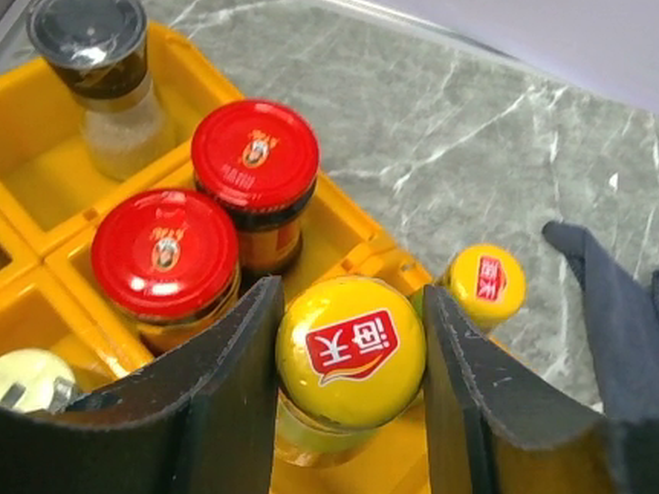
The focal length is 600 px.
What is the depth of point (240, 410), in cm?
9.1
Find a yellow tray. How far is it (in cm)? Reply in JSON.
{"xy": [9, 130], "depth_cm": 39.1}
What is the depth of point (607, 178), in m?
0.517
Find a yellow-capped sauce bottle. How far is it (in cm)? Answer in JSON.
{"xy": [485, 276], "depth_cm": 24.0}
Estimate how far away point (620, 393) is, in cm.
42.2
